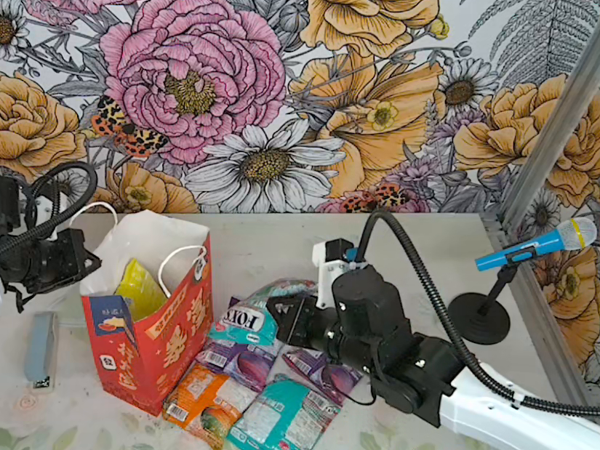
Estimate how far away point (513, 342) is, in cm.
104.1
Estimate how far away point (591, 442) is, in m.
0.47
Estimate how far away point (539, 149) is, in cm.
112.7
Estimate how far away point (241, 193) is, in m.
1.23
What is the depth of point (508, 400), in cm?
51.5
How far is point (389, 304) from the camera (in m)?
0.58
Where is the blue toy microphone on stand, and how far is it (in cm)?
(476, 318), 104.9 cm
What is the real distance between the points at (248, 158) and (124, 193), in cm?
29.1
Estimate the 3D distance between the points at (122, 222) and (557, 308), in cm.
88.8
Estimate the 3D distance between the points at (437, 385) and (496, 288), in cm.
53.0
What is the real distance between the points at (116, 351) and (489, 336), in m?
0.69
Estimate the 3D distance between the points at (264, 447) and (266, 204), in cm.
57.3
